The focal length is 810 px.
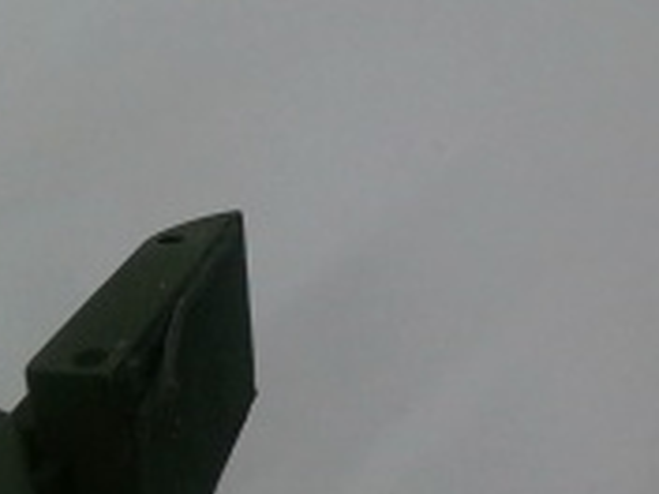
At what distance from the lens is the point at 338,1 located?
0.268 meters

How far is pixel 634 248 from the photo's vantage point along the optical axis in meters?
0.225

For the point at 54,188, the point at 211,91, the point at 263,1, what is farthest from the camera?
the point at 263,1

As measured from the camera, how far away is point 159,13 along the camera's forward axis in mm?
260

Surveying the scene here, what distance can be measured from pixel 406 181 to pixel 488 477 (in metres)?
0.087

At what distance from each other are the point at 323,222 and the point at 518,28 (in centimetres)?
10.3

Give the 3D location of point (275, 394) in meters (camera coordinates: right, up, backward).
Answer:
(-0.012, -0.036, -0.197)

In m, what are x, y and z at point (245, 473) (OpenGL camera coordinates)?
(-0.018, -0.052, -0.187)

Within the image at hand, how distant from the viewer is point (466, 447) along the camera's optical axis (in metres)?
0.193

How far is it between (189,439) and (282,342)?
4.79 inches

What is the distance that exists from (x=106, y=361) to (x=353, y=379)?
0.435ft

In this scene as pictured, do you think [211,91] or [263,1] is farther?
[263,1]

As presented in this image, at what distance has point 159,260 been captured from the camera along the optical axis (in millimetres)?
91

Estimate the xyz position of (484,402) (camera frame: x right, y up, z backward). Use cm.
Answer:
(3.9, -3.9, -19.9)

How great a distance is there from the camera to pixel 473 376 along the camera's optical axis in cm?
20.2

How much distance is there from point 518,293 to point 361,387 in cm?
5.1

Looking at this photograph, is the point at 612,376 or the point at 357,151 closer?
the point at 612,376

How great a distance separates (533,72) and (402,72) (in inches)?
1.71

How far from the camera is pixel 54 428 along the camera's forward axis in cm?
7.2

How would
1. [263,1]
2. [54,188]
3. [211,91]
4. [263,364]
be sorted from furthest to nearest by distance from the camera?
[263,1]
[211,91]
[54,188]
[263,364]

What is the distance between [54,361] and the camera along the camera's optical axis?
0.073 m

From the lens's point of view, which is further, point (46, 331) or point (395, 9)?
point (395, 9)

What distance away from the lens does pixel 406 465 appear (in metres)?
0.190
